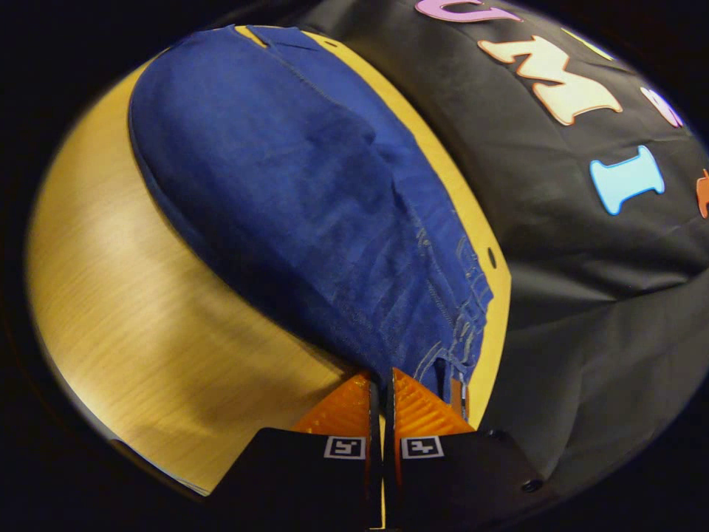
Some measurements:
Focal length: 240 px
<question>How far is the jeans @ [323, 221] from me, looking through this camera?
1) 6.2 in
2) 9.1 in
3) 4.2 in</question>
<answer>1)</answer>
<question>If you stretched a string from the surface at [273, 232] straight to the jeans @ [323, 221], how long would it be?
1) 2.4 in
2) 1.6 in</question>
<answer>2)</answer>
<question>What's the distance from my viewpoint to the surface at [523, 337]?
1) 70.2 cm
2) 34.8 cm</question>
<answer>1)</answer>
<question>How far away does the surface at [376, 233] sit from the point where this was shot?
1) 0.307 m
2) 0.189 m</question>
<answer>2)</answer>
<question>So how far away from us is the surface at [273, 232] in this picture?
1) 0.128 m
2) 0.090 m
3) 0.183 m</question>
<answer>1)</answer>
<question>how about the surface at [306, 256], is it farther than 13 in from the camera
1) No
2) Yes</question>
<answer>1)</answer>
